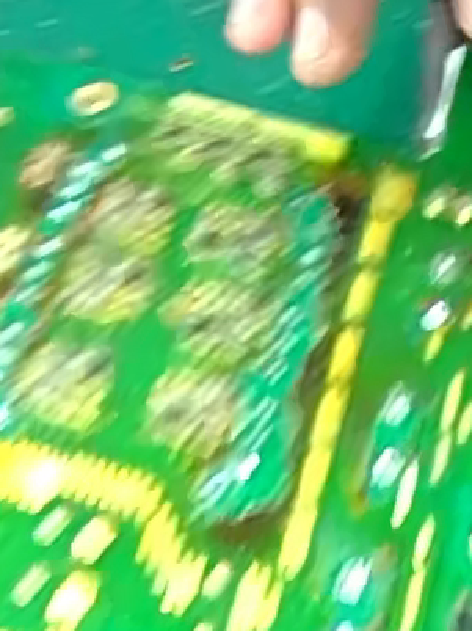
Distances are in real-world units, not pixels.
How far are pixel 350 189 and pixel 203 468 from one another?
0.063m

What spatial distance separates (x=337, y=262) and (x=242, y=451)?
0.135 feet

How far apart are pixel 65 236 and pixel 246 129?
44 mm

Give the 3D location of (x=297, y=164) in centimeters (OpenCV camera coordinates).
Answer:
(1.3, -3.1, 21.1)

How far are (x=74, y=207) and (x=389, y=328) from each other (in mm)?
66

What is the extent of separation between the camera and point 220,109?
21.6 centimetres

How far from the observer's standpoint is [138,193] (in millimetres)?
208

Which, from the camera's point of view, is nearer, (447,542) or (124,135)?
(447,542)

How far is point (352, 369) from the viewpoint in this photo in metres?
0.195

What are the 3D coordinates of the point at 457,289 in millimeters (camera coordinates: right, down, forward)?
(43, -5, 202)

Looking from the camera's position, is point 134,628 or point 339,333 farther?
point 339,333

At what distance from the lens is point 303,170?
0.692 ft

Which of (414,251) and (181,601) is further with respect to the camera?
(414,251)

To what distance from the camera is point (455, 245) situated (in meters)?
0.206

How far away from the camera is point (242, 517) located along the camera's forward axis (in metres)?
0.185

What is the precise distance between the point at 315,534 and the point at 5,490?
0.053 meters

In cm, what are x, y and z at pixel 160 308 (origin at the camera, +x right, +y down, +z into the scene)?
(-1.4, -0.2, 19.8)

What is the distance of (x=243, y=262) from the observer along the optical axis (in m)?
0.203

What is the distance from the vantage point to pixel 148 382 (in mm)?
193

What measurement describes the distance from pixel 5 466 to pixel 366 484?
63 mm

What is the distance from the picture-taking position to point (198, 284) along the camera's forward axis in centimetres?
20.1
